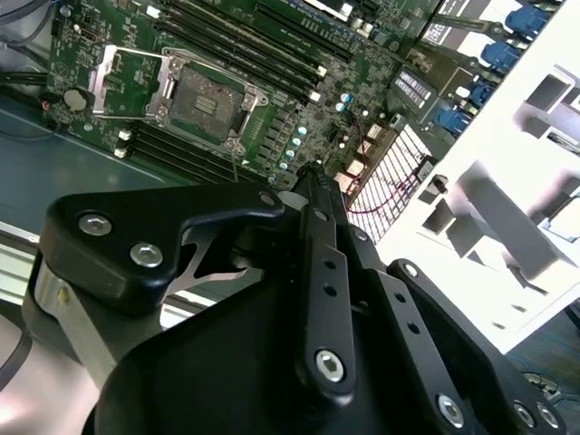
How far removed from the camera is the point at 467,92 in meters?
0.22

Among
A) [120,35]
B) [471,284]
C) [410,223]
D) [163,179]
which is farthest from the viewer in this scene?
[471,284]

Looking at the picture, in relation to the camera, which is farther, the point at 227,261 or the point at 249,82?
the point at 249,82

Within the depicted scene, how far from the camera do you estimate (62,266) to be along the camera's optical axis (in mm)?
73

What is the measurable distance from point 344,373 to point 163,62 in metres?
0.32

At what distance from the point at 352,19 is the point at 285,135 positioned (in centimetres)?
13.0

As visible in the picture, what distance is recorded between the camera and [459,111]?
21.6cm

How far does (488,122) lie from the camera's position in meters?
0.19

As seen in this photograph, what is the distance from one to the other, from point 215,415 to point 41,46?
0.40 m

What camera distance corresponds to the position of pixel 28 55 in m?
0.33

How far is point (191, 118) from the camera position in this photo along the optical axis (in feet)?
1.13

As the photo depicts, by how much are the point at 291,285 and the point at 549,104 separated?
1.084 ft

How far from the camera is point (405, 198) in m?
0.23

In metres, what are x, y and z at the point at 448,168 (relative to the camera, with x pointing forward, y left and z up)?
(0.203, -0.090, 0.026)

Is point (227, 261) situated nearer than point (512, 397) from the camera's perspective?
No

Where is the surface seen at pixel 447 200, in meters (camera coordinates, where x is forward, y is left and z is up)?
(0.401, -0.178, 0.016)

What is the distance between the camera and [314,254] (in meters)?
0.10

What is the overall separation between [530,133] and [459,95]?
0.599 feet

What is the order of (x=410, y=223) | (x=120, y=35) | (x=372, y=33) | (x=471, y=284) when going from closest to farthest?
1. (x=410, y=223)
2. (x=372, y=33)
3. (x=120, y=35)
4. (x=471, y=284)

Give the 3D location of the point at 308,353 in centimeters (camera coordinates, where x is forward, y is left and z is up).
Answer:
(6.5, -0.4, -2.5)

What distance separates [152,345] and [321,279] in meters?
0.04

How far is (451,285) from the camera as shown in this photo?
472 mm

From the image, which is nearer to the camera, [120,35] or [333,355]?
[333,355]
